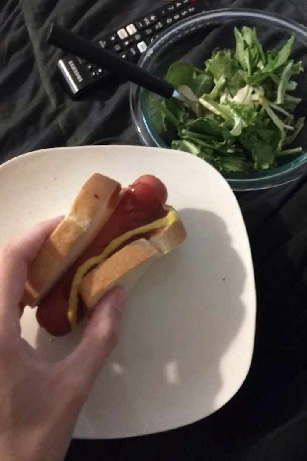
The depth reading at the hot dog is 54.2 centimetres.
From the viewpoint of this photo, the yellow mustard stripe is 53.5 centimetres away.
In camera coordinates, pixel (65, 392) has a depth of 48.4 centimetres.
